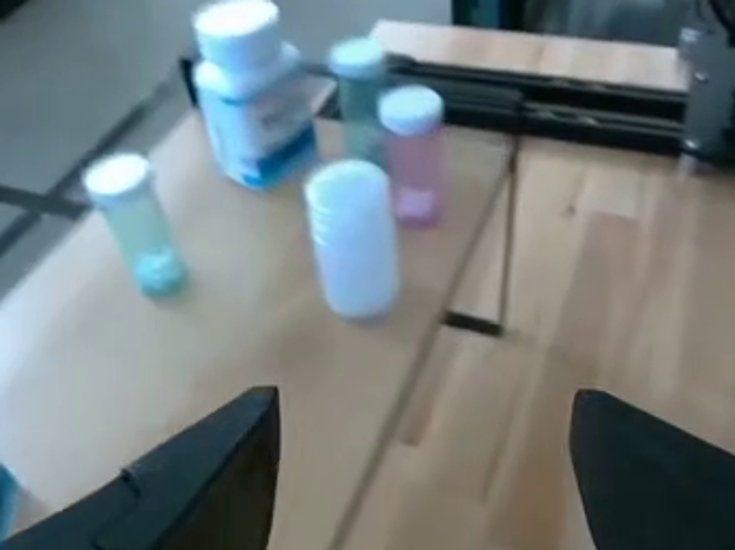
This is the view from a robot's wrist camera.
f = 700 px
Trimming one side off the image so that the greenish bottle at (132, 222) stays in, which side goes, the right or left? right
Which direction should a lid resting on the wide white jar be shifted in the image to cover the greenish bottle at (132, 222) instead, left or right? left
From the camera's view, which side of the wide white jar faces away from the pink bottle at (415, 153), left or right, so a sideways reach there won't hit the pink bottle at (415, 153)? left
